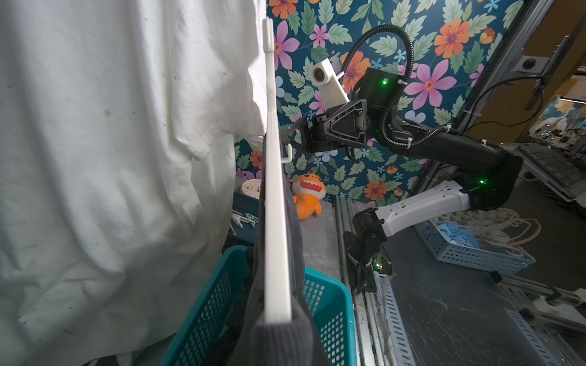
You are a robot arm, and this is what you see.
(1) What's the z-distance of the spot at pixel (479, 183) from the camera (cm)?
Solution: 42.9 centimeters.
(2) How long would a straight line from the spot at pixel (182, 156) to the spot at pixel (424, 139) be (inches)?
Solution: 17.1 inches.
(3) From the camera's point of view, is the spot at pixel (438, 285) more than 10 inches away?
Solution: Yes.
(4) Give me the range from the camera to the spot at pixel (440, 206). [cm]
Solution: 46.7 centimeters.
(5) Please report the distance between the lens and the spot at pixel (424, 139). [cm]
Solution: 39.6 centimeters.
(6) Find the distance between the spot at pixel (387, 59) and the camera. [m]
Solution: 0.655 meters.
